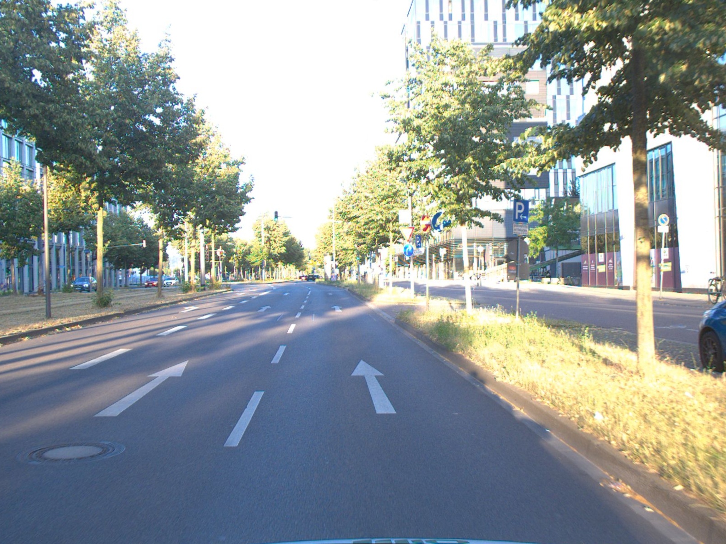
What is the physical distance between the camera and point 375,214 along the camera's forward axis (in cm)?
3828

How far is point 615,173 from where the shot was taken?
1608 inches

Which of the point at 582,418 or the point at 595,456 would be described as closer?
the point at 595,456

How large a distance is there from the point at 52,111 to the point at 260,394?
1082cm

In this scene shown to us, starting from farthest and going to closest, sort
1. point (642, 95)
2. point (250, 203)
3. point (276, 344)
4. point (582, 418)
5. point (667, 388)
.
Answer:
point (250, 203), point (276, 344), point (642, 95), point (667, 388), point (582, 418)

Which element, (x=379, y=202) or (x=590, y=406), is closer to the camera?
(x=590, y=406)

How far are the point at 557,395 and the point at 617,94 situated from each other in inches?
159

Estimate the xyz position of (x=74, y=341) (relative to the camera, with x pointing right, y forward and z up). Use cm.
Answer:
(-658, 1681, -150)

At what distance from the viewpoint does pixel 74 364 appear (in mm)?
12451

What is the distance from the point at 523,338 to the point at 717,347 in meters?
3.24

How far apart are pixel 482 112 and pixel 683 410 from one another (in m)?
12.6

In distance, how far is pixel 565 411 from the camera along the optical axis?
7263mm

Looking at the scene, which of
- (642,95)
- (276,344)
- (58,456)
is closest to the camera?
(58,456)

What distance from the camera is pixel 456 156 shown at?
18.1 m

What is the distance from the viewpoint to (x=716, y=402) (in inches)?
271

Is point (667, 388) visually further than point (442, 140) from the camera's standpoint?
No

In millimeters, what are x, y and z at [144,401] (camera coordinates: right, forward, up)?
(-2633, 8851, -1484)

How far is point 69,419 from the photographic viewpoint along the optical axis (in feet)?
25.4

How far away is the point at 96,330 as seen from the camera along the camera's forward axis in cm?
1974

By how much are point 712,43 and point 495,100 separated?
13189mm

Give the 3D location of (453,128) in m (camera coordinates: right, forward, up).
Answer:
(2.18, 17.69, 3.33)

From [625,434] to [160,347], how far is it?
11122 millimetres

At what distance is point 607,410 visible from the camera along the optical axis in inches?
271
